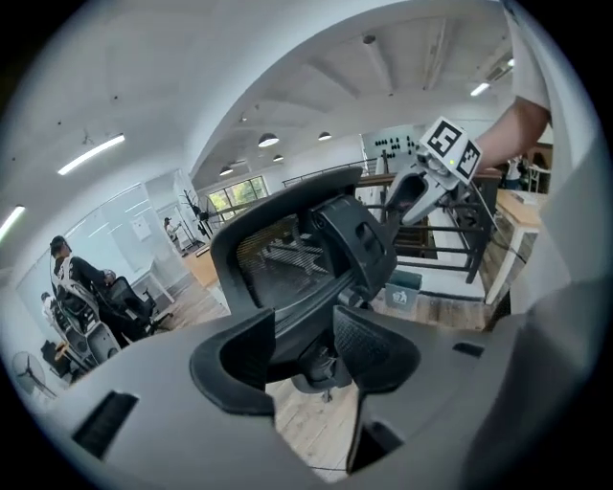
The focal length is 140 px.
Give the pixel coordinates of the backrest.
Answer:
(279, 257)

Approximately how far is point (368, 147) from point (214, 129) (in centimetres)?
790.6

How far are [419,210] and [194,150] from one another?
3600 mm

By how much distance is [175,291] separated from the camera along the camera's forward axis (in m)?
2.43

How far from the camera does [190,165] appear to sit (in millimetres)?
2608

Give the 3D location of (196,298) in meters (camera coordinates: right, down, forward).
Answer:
(-1.960, 1.013, 2.149)

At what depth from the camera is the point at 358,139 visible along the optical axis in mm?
5910

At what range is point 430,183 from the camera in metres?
0.19

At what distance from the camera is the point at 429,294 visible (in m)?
0.99

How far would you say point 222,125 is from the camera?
4.987 ft

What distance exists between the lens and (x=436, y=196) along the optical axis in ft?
0.61

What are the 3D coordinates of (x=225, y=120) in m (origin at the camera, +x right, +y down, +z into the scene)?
(-1.046, -1.607, 1.404)

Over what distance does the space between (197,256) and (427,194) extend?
1.80 metres

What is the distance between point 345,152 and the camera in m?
6.50

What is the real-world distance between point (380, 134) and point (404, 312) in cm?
883.8
